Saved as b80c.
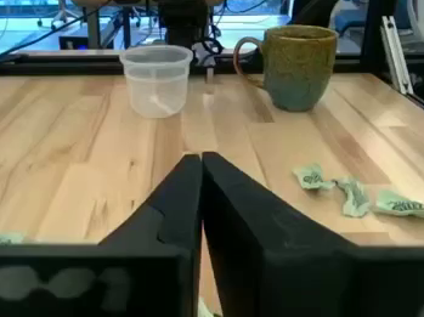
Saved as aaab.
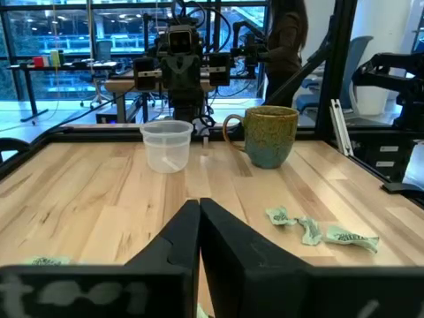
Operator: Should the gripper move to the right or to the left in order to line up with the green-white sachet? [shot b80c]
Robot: right
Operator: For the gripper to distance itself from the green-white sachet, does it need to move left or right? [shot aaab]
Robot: left
